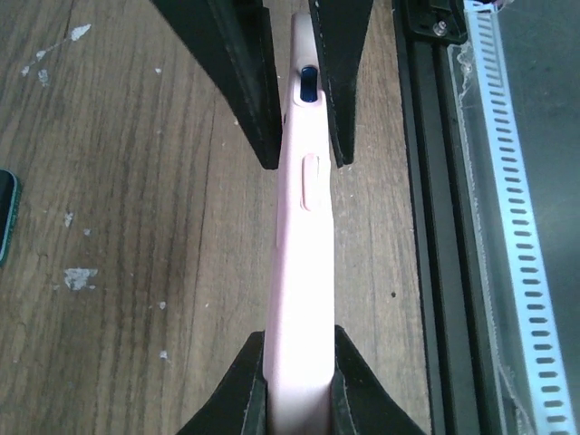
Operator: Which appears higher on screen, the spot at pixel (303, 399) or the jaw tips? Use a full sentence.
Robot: The jaw tips are higher in the picture.
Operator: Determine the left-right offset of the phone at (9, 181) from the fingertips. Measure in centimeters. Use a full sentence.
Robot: The sideways correction needed to align the end effector with the phone at (9, 181) is 19.5 centimeters to the left.
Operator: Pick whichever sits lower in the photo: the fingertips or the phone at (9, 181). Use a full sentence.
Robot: The fingertips are lower in the photo.
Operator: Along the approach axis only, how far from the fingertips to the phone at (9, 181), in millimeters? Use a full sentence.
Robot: Moving straight along its axis, the tool tip reaches the level of the phone at (9, 181) after 157 millimeters.
